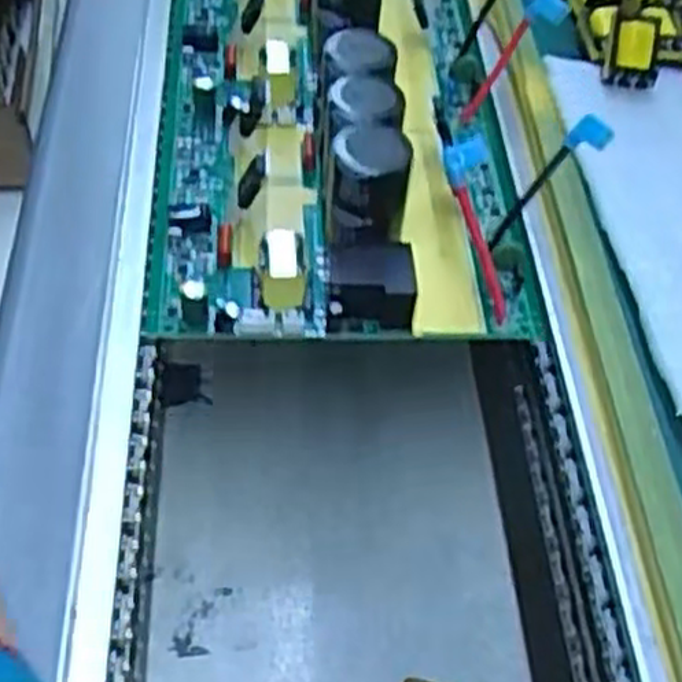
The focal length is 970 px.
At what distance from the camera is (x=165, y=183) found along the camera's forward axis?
1.336 ft

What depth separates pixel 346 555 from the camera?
1.380ft

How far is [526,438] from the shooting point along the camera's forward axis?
37.9cm

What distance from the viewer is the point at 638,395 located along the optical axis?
1.081 ft

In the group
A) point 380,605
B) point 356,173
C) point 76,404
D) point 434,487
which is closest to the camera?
point 76,404

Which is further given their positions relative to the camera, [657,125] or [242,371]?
[242,371]

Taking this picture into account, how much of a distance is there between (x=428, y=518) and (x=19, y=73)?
0.492 m

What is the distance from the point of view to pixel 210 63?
467 mm

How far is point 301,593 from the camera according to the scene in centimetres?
40.3

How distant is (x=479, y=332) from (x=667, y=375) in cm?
7.3

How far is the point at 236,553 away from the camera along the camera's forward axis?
0.415 metres

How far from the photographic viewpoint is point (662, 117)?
0.436m

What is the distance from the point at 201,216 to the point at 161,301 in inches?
1.67

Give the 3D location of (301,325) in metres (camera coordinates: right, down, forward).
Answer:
(-0.015, -0.005, 0.358)

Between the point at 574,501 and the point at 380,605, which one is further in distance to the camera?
the point at 380,605

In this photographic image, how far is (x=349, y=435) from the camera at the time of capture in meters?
0.465

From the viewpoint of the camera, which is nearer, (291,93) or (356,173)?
(356,173)

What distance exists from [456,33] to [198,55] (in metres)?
0.140

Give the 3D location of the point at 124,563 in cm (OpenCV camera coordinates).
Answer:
(-6.6, 6.8, 30.0)

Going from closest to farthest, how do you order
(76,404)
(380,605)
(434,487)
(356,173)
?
(76,404) < (356,173) < (380,605) < (434,487)

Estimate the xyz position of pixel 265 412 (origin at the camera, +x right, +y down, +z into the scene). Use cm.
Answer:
(-3.7, 3.5, 47.3)

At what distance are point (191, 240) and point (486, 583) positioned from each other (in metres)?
0.192

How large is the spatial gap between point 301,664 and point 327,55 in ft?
0.793
